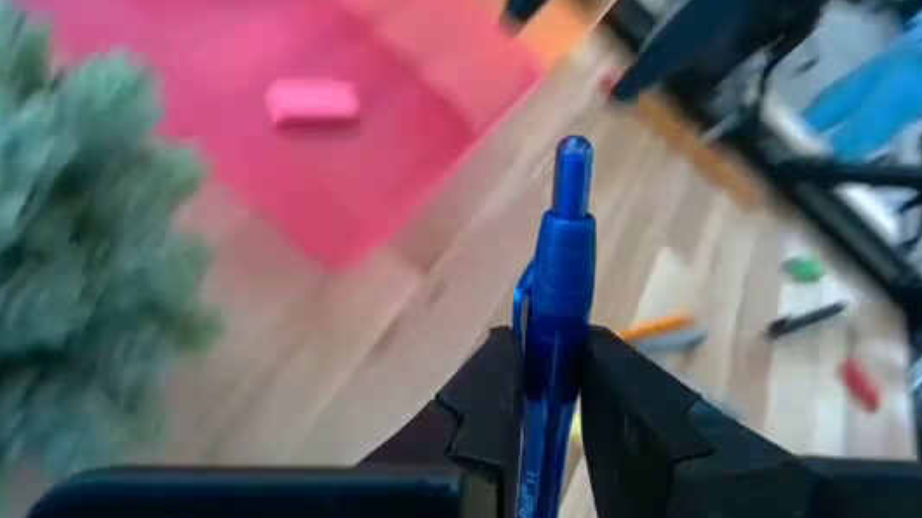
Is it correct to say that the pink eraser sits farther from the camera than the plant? Yes.
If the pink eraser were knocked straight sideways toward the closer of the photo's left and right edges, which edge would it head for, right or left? Left.
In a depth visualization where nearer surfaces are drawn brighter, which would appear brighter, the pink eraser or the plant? The plant.
